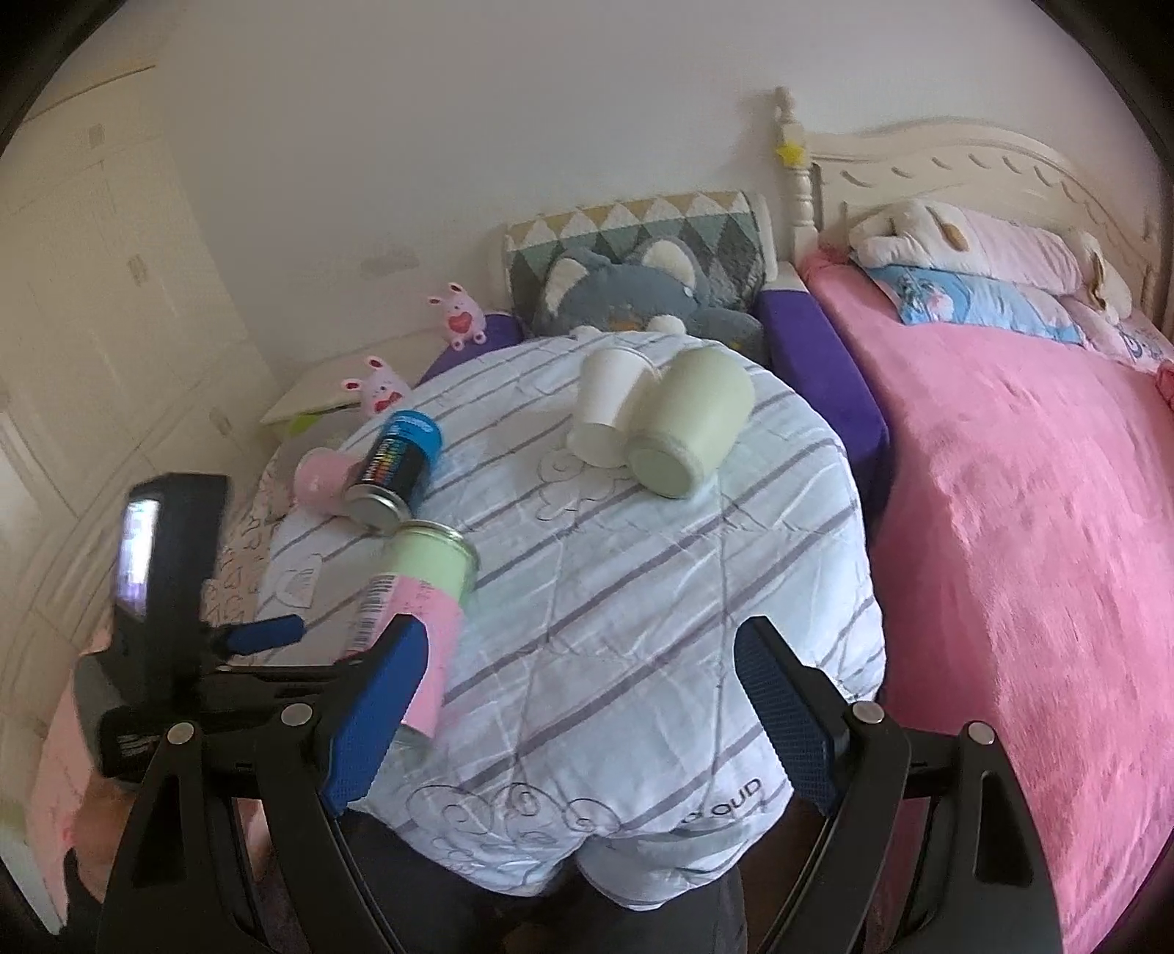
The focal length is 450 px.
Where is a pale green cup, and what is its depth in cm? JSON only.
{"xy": [687, 425], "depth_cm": 29.6}
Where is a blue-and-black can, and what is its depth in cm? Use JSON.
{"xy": [389, 488], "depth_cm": 34.3}
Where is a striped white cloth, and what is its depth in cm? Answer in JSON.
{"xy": [601, 737], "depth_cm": 21.5}
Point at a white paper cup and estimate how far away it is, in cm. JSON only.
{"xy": [617, 379], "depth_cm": 35.6}
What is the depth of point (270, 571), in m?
0.38
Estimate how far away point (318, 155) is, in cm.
101.9
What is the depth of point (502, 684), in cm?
25.2
